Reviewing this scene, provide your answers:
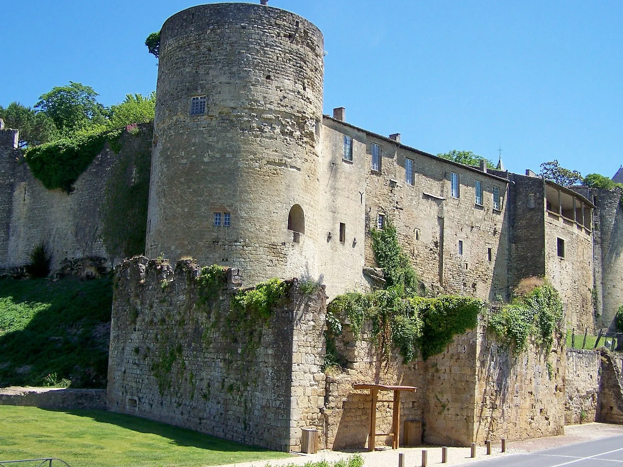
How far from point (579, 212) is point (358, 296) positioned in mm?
36333

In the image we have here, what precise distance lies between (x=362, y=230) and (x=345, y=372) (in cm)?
1577

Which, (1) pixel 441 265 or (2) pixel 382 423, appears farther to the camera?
(1) pixel 441 265

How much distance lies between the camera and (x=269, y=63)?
2763 centimetres

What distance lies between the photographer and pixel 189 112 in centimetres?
2764

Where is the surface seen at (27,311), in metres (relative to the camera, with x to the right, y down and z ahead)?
(-12.99, 3.59, 32.85)

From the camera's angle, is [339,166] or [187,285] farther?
[339,166]

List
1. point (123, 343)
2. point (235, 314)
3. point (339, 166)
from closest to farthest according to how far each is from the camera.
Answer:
point (235, 314), point (123, 343), point (339, 166)

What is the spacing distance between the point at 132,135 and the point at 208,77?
964cm

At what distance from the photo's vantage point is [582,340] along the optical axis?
41429 mm

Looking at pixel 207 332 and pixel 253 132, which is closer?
pixel 207 332

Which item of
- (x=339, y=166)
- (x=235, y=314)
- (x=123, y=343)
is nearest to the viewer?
(x=235, y=314)

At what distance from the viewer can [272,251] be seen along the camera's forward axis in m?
26.8

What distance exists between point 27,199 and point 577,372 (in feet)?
97.2

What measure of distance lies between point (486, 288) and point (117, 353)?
2651cm

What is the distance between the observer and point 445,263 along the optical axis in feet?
137

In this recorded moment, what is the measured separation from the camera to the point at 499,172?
4857 cm

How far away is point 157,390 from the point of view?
23017 mm

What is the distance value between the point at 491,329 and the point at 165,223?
12438mm

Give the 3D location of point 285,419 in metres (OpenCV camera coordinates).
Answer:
(-0.67, 4.84, 18.81)

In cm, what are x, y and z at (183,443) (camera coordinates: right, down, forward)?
(-338, 555, 1907)

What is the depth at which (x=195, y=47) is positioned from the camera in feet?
91.3

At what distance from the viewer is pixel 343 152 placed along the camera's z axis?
115 feet
